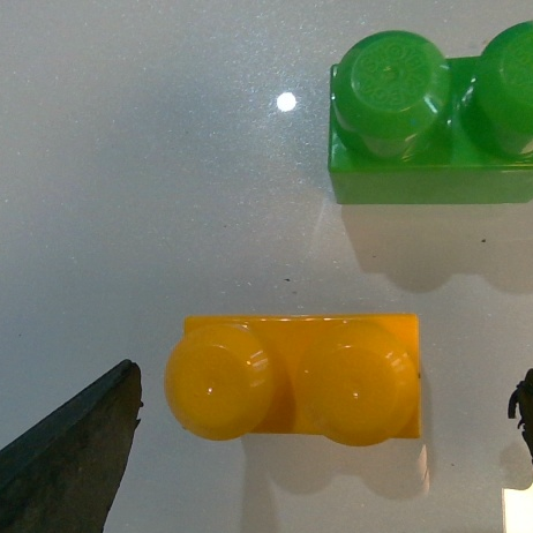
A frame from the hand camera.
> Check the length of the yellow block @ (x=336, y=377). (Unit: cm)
I make the yellow block @ (x=336, y=377) about 5.6 cm.
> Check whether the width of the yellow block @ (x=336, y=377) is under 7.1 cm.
Yes.
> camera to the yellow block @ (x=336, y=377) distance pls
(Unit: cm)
10.0 cm or so.
